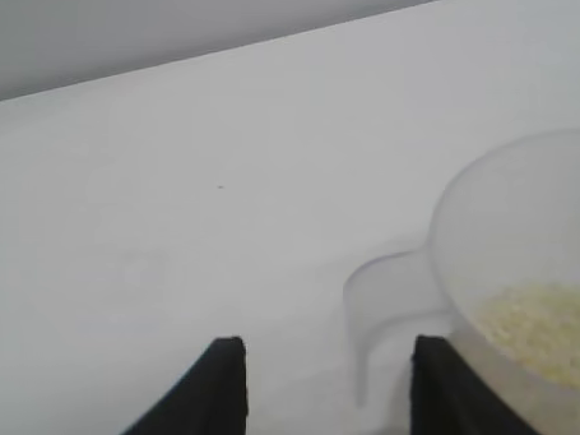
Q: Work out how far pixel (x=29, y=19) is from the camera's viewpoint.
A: about 33.3 cm
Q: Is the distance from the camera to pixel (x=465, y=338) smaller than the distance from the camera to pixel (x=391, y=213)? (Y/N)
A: Y
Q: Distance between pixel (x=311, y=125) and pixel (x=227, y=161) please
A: about 4.2 cm
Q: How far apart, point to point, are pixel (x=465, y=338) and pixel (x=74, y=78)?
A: about 25.8 cm
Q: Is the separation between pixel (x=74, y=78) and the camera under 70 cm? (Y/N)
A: Y
